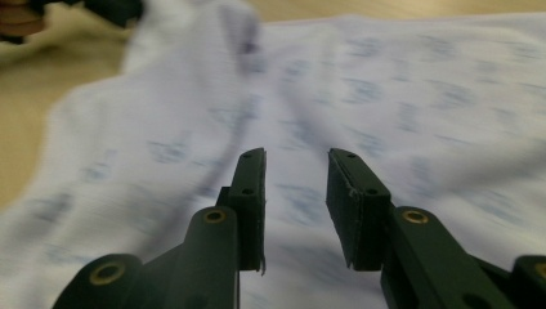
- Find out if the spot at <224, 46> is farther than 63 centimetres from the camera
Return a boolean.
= False
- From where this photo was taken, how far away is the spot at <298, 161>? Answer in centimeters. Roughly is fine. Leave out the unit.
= 19
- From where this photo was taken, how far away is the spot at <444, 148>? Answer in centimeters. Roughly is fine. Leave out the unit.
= 18
